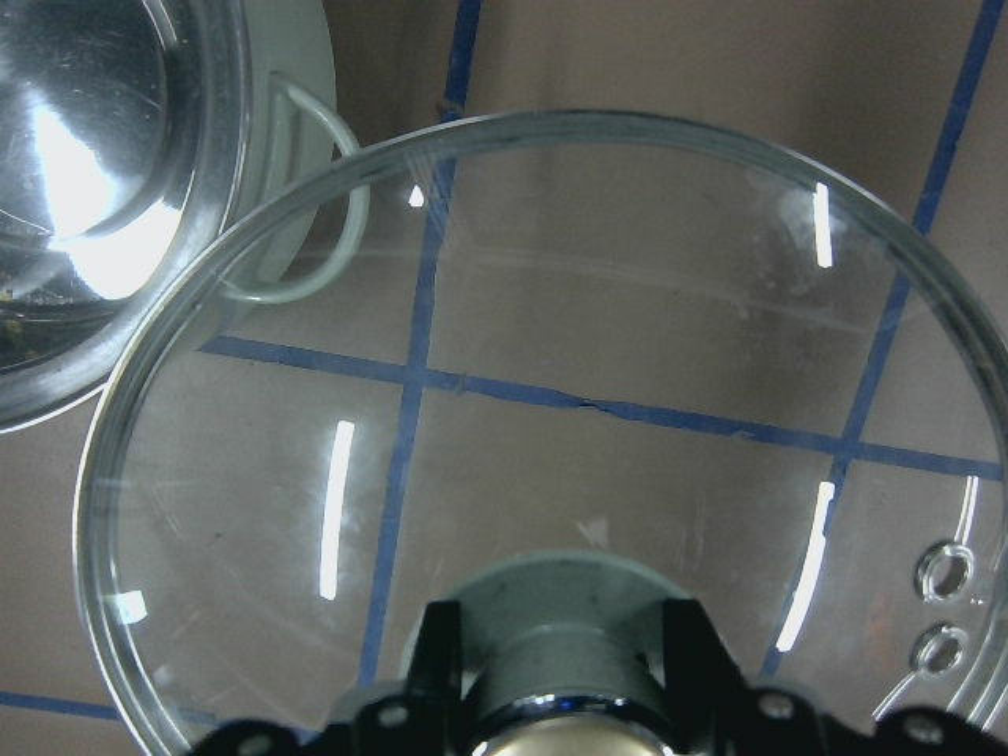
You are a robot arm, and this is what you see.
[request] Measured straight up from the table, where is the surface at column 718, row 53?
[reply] around 0.0 cm
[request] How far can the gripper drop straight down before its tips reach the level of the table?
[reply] around 22.6 cm
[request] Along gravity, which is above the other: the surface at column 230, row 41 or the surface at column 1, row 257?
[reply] the surface at column 230, row 41
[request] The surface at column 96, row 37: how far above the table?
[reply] around 3.4 cm
